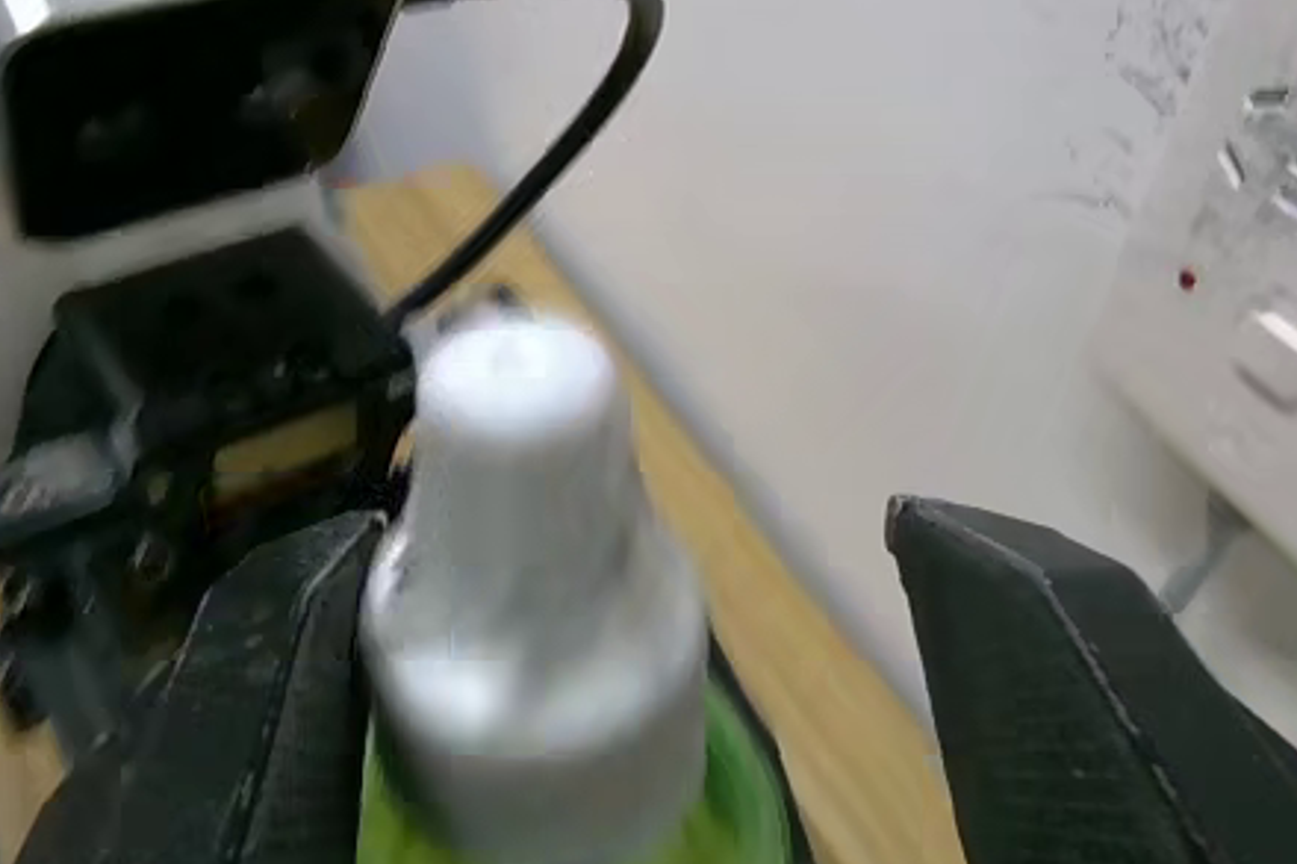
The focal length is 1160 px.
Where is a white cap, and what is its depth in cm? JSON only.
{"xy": [535, 632], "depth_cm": 8.0}
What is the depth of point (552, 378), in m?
0.075
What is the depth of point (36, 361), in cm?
15.1
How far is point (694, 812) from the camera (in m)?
0.102
